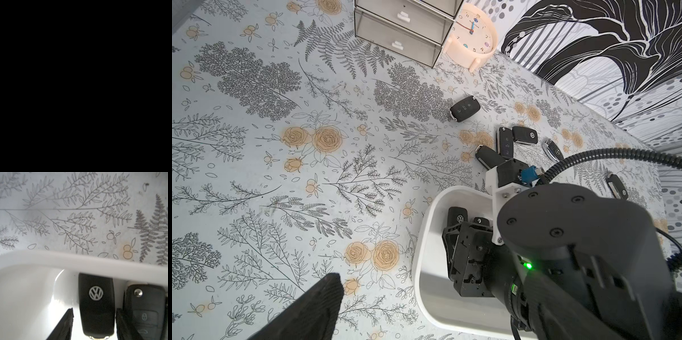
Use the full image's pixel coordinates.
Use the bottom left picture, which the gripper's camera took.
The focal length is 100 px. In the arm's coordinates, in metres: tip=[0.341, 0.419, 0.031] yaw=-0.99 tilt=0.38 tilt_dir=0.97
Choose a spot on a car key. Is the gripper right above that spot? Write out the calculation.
Car key: at (96, 303)
Where the gripper would land: (94, 314)
Gap right in the picture ≈ 0.003 m
Gap up in the picture ≈ 0.014 m
Picture right, in the arm's axes = (cos(yaw), sin(yaw)) = (cos(-0.99), sin(-0.99)) = (0.549, -0.836)
Picture up, in the arm's axes = (-sin(yaw), cos(yaw)) = (0.836, 0.549)
Move = gap right · picture right + gap up · picture up = 0.003 · (0.549, -0.836) + 0.014 · (0.836, 0.549) = (0.013, 0.005) m
Goal = tip + move = (0.341, 0.419) + (0.013, 0.005) = (0.354, 0.424) m
Distance to move = √(0.013² + 0.005²) = 0.014 m
Lined up (within 0.02 m)? 0.014 < 0.02, so yes
